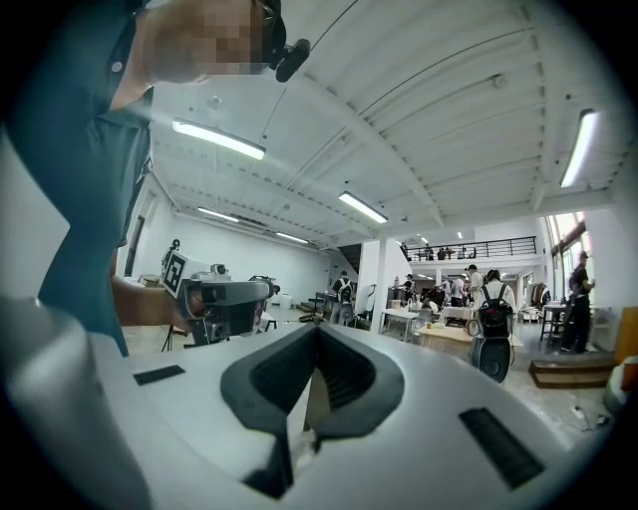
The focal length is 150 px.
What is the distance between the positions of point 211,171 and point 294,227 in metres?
2.850

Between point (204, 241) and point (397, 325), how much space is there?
6176mm

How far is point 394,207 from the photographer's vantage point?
2.780m

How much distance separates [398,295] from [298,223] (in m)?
3.821

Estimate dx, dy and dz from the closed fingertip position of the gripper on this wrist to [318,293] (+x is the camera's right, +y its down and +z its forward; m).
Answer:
(-0.046, 1.299, 4.769)

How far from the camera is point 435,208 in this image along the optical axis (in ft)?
7.549

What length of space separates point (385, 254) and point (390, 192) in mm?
1793

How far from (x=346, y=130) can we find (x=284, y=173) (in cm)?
126.3

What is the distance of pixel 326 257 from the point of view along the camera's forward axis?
590.0cm

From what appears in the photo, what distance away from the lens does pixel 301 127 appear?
140.3cm

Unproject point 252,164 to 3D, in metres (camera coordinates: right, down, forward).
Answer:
(-1.082, -1.412, 2.103)

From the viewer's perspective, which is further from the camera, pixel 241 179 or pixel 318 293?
pixel 318 293

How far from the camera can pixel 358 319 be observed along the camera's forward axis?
3994 millimetres

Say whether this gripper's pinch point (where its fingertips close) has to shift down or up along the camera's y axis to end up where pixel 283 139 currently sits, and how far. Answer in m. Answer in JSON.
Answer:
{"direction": "up", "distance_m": 1.453}

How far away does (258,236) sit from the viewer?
4937 mm

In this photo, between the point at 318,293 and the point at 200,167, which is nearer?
the point at 200,167

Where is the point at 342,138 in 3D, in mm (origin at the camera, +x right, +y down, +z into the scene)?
(258, -1317, 1492)

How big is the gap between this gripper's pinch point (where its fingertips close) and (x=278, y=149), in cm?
226.5

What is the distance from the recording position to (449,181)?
66.83 inches

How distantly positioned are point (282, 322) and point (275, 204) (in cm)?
304.5

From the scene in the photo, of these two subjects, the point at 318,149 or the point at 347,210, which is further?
the point at 347,210

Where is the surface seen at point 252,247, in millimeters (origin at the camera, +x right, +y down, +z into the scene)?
(-2325, -174, 4935)

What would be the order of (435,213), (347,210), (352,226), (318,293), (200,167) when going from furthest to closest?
(318,293), (352,226), (347,210), (435,213), (200,167)

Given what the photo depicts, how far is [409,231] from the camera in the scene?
3265 millimetres

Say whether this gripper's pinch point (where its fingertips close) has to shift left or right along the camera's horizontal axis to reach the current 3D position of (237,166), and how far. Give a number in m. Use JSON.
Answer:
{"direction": "left", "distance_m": 1.389}

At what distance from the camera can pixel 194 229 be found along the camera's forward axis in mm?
4047

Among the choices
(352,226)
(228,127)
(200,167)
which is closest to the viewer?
(228,127)
